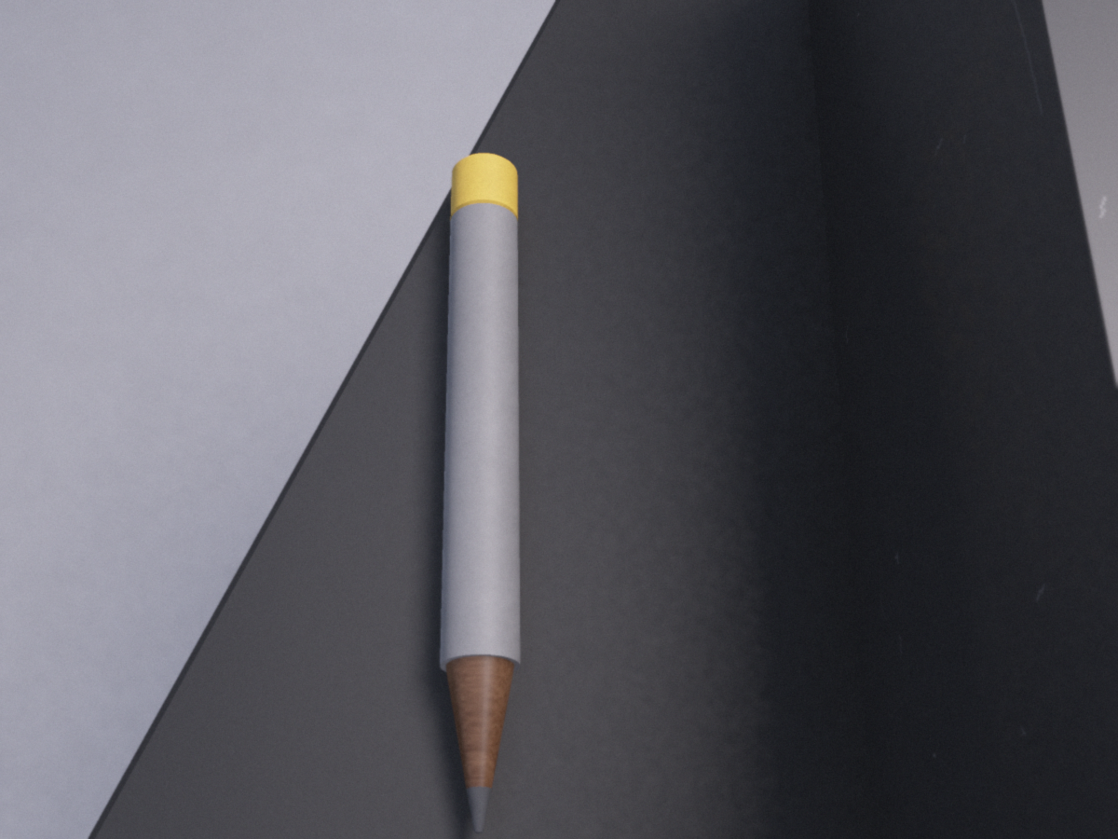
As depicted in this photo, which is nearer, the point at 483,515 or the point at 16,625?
the point at 483,515

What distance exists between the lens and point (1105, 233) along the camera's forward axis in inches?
5.84

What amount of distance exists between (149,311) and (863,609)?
985 mm

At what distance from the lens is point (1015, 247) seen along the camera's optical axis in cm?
17.2

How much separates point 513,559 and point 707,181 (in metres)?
0.11

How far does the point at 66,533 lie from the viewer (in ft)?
3.37

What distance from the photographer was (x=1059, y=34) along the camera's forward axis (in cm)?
16.3

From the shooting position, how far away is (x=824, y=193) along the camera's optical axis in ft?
0.98

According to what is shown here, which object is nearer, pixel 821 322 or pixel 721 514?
pixel 721 514

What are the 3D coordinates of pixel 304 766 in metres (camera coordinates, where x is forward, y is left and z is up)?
(0.236, 0.048, -0.065)

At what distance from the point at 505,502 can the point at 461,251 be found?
6.0 cm

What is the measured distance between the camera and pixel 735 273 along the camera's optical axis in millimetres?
289

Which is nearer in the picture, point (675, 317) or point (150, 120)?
point (675, 317)

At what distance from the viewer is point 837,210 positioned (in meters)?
0.28

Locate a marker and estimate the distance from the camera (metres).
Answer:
(482, 467), 0.248 metres

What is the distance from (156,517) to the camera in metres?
1.03

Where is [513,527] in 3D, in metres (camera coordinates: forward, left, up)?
(0.247, 0.009, -0.021)

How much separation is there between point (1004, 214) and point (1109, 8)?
0.095 ft
